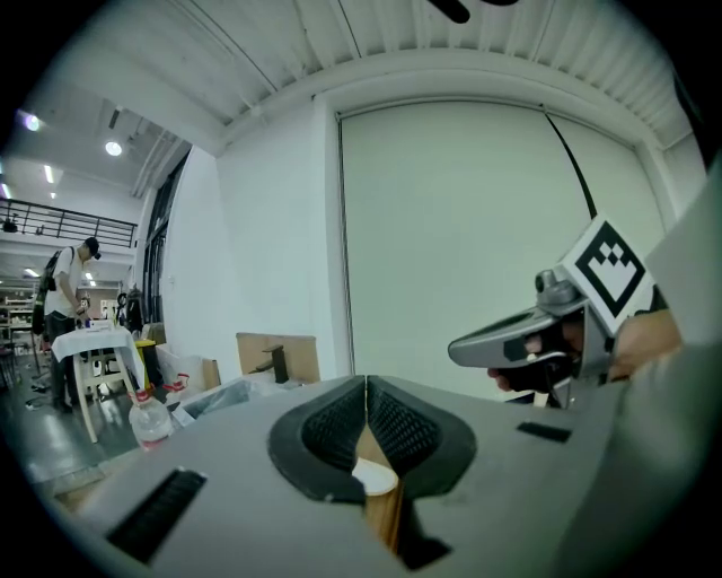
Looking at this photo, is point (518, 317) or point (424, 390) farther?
point (518, 317)

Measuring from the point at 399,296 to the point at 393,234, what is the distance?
331mm

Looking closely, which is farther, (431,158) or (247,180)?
(247,180)

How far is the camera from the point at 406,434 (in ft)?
0.20

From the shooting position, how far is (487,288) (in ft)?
2.43

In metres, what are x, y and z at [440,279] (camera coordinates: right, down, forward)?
(0.394, -0.046, 0.803)

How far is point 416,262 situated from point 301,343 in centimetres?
69.9

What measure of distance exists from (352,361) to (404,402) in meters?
0.89

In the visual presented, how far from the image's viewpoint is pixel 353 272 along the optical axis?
2.999 ft

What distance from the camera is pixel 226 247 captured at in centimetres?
101.0

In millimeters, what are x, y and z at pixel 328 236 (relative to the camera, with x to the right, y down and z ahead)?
(-159, -254, 796)

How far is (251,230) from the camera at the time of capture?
0.94 metres

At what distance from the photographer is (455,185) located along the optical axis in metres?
0.80

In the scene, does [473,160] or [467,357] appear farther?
[473,160]

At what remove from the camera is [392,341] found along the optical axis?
2.781 feet

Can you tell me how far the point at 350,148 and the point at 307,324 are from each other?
1.16 meters

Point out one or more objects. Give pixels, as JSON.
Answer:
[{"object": "bystander", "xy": [67, 294]}, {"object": "white table", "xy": [98, 340]}]

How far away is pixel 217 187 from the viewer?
43.93 inches
